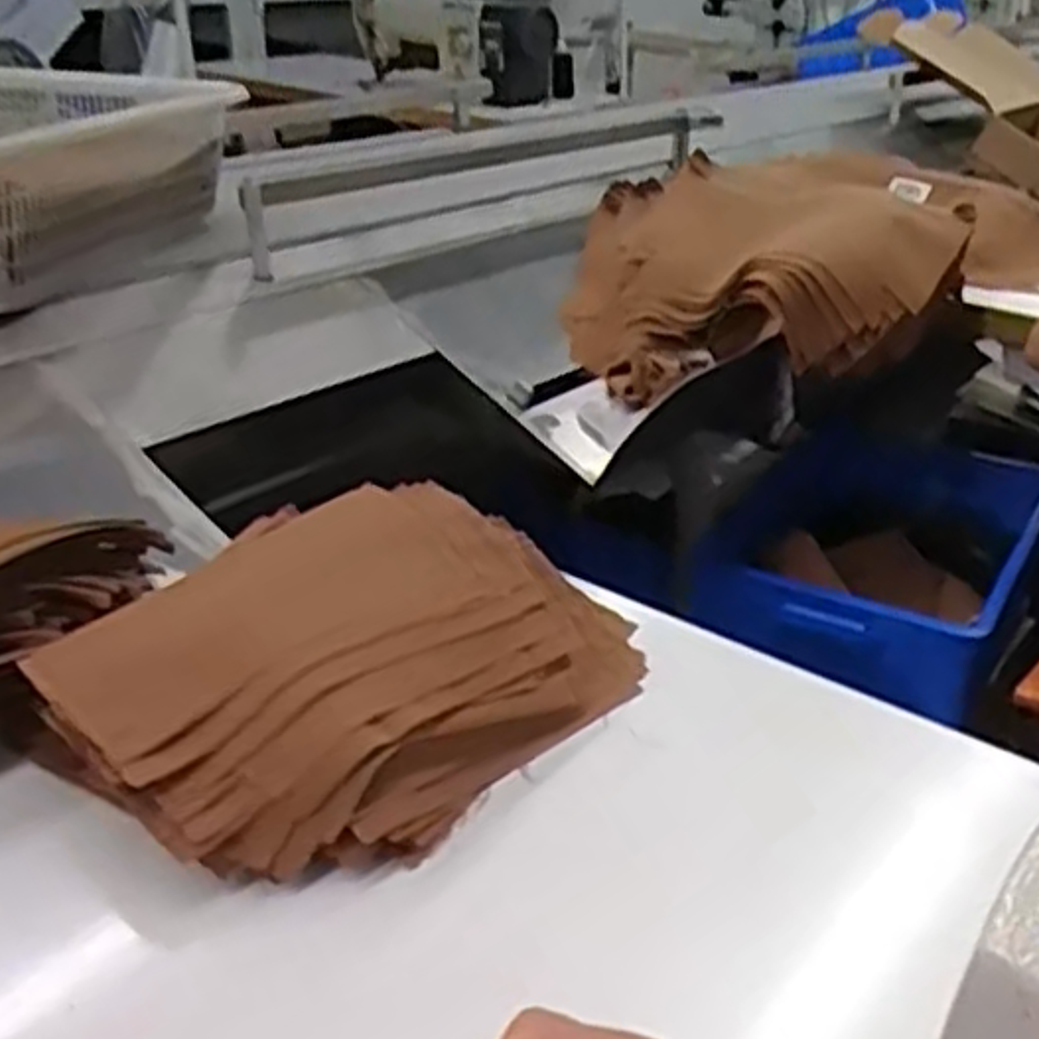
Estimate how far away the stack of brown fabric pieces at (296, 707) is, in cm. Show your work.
Opposite edges: (101, 797), (539, 549)
Actual size ~ 26.6 cm
Apparent size = sqrt((539 - 101)**2 + (797 - 549)**2) = 503 px
Focal length ~ 1180 px
Depth = focal length * actual size / apparent size = 1180 * 26.6 / 503 = 62.4 cm
